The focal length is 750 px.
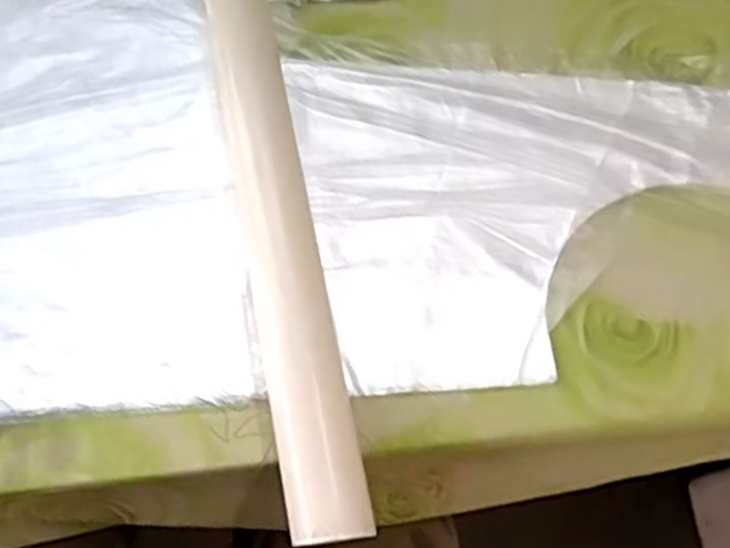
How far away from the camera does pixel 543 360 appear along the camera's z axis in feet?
1.384

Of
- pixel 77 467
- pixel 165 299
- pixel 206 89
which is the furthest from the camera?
pixel 206 89

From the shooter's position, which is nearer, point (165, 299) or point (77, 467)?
point (77, 467)

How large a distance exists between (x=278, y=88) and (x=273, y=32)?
52 mm

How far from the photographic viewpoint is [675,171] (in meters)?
0.470

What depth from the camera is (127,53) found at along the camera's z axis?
466 millimetres

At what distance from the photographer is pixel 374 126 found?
1.529 feet

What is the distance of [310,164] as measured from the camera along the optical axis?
1.467 feet

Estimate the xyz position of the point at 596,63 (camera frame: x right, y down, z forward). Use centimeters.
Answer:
(14.3, -13.4, 49.9)

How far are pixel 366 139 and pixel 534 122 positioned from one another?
10.2 centimetres

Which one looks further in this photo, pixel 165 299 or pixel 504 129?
pixel 504 129

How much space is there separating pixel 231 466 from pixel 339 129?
0.209m

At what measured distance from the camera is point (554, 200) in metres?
0.459

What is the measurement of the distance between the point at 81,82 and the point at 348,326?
0.757 ft

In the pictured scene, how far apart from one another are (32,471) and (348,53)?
31.6 centimetres

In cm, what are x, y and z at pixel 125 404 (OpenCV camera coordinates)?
(-12.9, 7.0, 39.0)

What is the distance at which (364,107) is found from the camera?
47.0cm

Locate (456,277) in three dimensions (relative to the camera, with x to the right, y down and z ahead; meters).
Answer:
(0.048, 0.001, 0.434)

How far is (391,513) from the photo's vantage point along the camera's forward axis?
0.464 metres

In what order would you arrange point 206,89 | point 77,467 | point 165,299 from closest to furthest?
point 77,467 < point 165,299 < point 206,89

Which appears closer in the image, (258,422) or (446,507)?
(258,422)

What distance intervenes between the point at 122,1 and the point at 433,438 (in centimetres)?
34.3

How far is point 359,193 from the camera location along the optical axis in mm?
447
